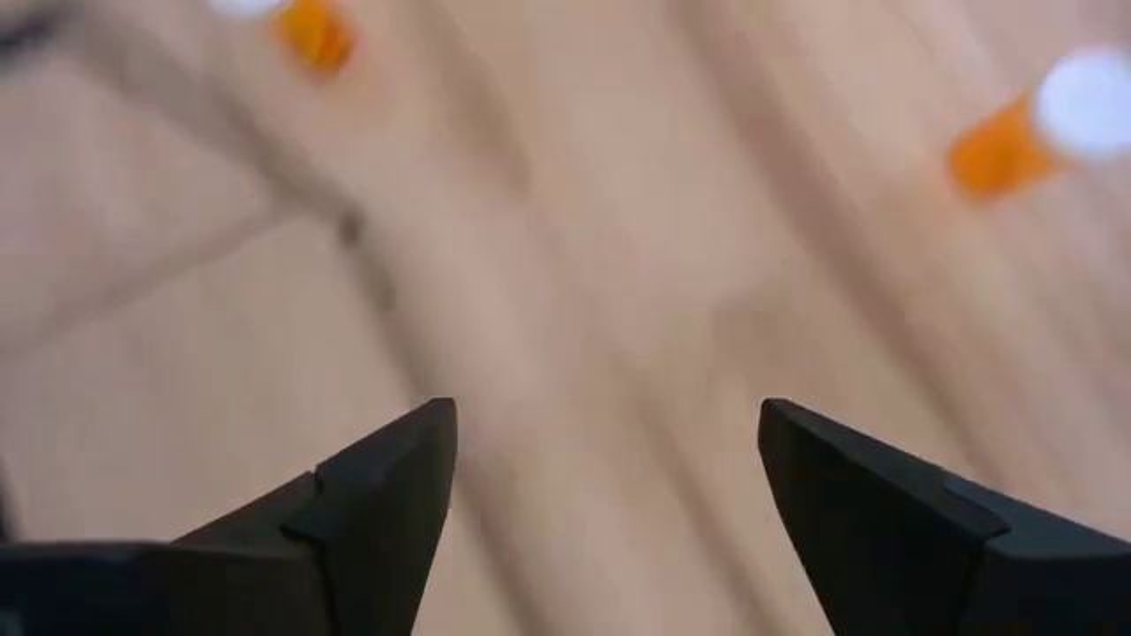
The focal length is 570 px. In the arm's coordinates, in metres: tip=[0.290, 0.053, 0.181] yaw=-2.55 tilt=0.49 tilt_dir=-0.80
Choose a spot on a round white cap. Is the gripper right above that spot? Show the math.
Round white cap: pixel (1085, 87)
Spot straight below the gripper: (615, 405)
Offset right in the image ≈ 0.202 m
Offset up in the image ≈ 0.137 m
Image right, in the arm's axes = (cos(yaw), sin(yaw)) = (cos(-2.55), sin(-2.55)) = (-0.830, -0.558)
Image up, in the arm's axes = (-sin(yaw), cos(yaw)) = (0.558, -0.830)
Move = offset right · image right + offset up · image up = 0.202 · (-0.830, -0.558) + 0.137 · (0.558, -0.830) = (-0.091, -0.226) m
Target = tip + move = (0.290, 0.053) + (-0.091, -0.226) = (0.199, -0.173) m
Length of the move = √((-0.091)² + (-0.226)²) = 0.244 m
Lined up (within 0.02 m)? 0.244 ≥ 0.02, so no
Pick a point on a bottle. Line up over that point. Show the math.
Bottle: pixel (1062, 129)
Spot straight below the gripper: (615, 405)
Offset right in the image ≈ 0.190 m
Offset up in the image ≈ 0.118 m
Image right, in the arm's axes = (cos(yaw), sin(yaw)) = (cos(-2.55), sin(-2.55)) = (-0.830, -0.558)
Image up, in the arm's axes = (-sin(yaw), cos(yaw)) = (0.558, -0.830)
Move = offset right · image right + offset up · image up = 0.190 · (-0.830, -0.558) + 0.118 · (0.558, -0.830) = (-0.092, -0.204) m
Target = tip + move = (0.290, 0.053) + (-0.092, -0.204) = (0.198, -0.151) m
Length of the move = √((-0.092)² + (-0.204)²) = 0.224 m
Lined up before the move (within 0.02 m)? 0.224 ≥ 0.02, so no
